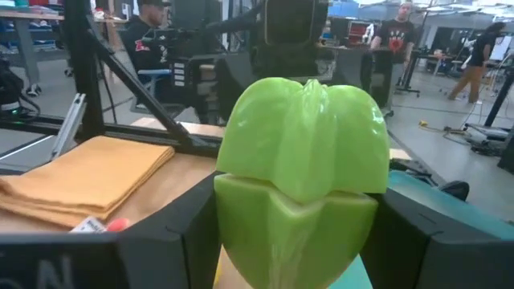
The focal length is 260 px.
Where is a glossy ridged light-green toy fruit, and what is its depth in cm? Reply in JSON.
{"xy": [303, 156], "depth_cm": 7.4}
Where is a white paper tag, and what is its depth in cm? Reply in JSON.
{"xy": [91, 225], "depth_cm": 34.2}
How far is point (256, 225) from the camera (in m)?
0.08
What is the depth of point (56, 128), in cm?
59.0
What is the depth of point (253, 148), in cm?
8.1
